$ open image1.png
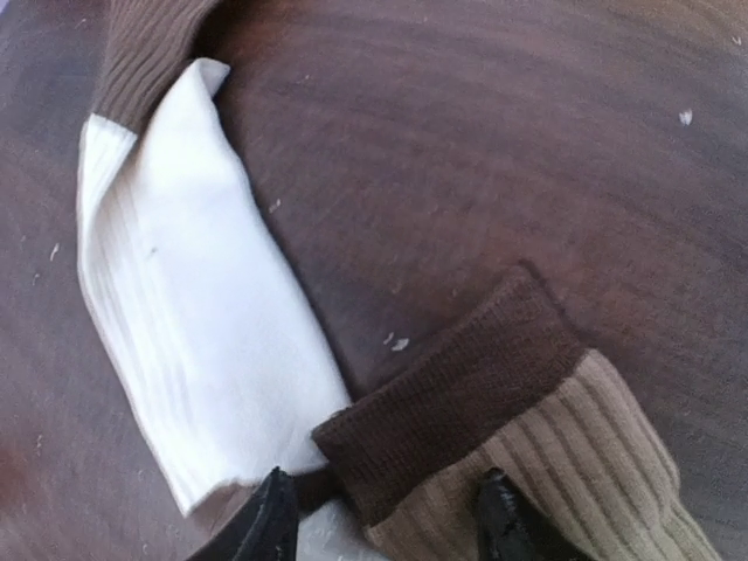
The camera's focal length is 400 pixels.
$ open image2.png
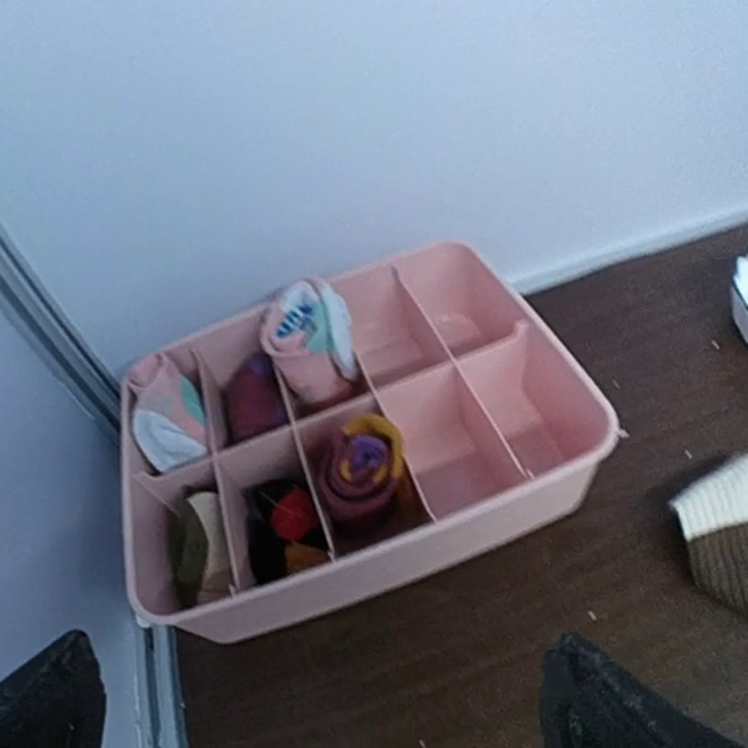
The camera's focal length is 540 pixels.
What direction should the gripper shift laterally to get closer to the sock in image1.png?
right
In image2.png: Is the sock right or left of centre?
left
